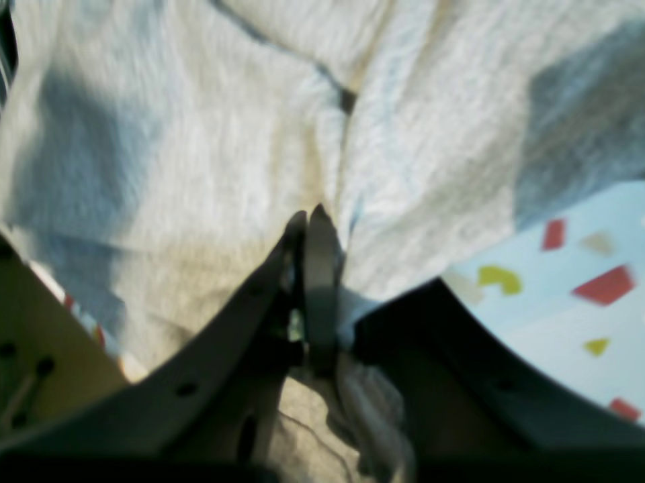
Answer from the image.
The estimated depth of the surface at (164,373) from the camera is 62 millimeters.
In this photo, of the surface at (81,168) and the surface at (564,69), the one closer to the camera is the surface at (564,69).
Along the camera's viewing axis, the surface at (253,129) is 132 millimeters out.
The surface at (388,232) sits deeper in the scene than the surface at (422,385), by 21 millimeters.
Seen from the camera, the surface at (417,186) lies at a depth of 99 millimeters.
The vector from the surface at (388,232) to the surface at (253,129) has a length of 68 millimeters.
Going straight from the surface at (422,385) to the surface at (164,373) covers 48 millimeters.
